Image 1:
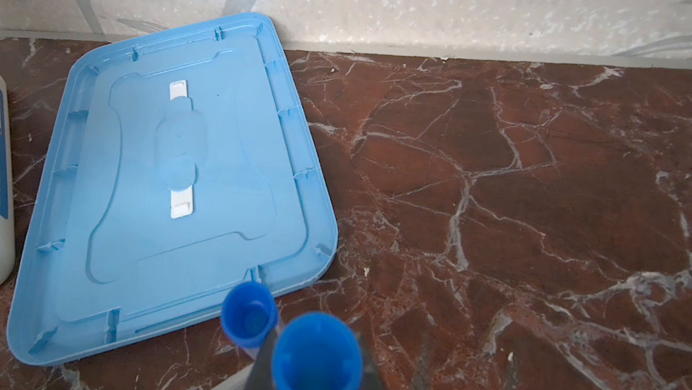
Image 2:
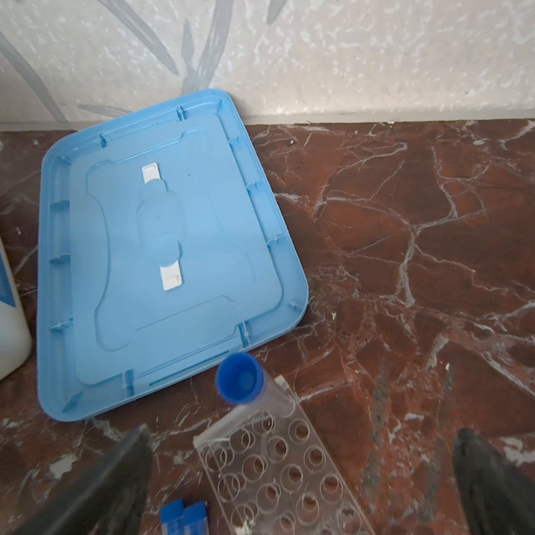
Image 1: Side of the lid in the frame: left.
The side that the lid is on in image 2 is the left.
